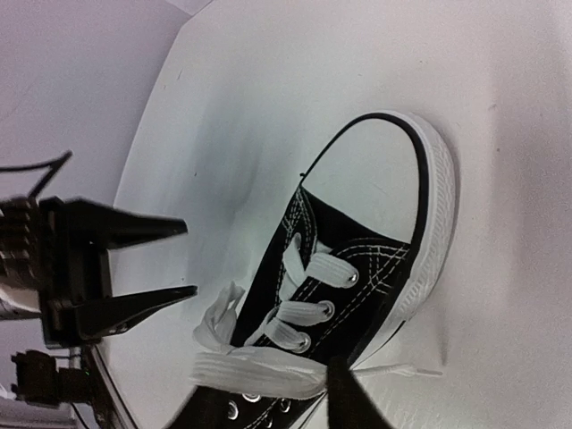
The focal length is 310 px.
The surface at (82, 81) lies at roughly 0.507 m from the camera.
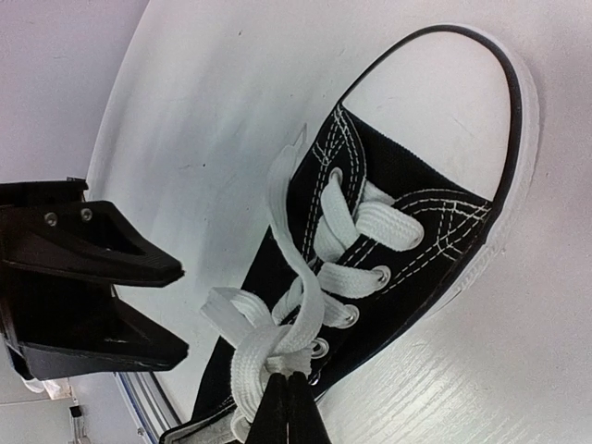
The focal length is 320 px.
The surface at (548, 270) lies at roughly 0.092 m from the camera.
